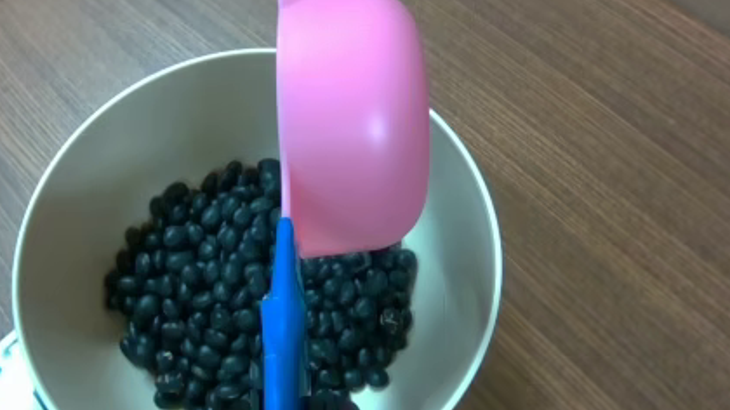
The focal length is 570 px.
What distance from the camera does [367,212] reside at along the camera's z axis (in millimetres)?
132

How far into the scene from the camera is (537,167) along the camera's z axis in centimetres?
33.0

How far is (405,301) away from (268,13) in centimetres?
23.0

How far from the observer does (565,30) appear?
0.376 metres

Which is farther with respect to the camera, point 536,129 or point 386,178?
point 536,129

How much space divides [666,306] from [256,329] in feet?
0.683

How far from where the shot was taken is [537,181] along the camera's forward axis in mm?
326

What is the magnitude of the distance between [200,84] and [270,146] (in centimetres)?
4.6

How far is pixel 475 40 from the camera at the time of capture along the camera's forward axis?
36.9 centimetres

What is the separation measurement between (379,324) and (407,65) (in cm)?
12.9

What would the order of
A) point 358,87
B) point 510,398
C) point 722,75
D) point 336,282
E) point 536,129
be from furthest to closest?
point 722,75 > point 536,129 > point 510,398 > point 336,282 > point 358,87

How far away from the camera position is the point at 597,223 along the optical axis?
31.6cm

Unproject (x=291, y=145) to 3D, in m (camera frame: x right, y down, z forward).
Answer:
(-0.017, -0.013, 0.125)

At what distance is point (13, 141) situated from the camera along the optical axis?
12.59 inches

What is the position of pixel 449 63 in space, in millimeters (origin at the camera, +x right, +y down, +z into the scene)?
(51, -88, 360)

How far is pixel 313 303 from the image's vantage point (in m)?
0.232

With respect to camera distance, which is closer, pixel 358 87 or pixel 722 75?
pixel 358 87

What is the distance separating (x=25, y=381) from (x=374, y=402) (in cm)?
16.2

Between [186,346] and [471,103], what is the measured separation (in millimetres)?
220

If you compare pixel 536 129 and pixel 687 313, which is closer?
pixel 687 313

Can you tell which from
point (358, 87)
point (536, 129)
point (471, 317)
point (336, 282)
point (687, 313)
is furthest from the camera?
point (536, 129)

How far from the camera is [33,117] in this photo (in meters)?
0.328

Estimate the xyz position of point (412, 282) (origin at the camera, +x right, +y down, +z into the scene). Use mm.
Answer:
(20, 33, 243)
